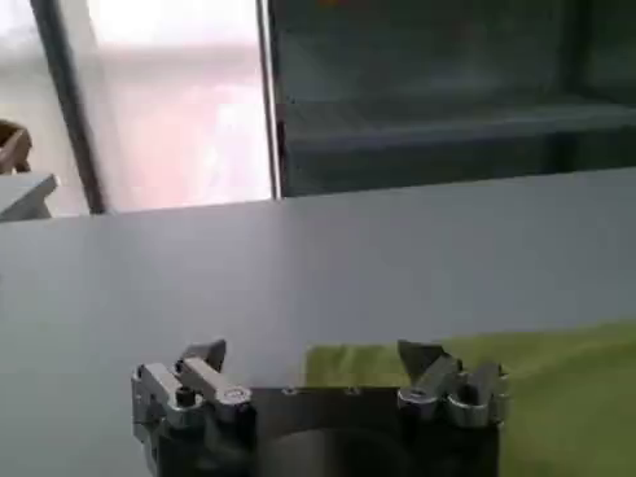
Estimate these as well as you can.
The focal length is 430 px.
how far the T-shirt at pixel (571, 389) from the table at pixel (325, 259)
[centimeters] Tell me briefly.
My estimate is 19 centimetres.
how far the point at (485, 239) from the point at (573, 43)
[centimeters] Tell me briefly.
My estimate is 127 centimetres.
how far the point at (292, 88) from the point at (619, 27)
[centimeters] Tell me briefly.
My estimate is 95 centimetres.
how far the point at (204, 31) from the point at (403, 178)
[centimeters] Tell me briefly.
My estimate is 80 centimetres.
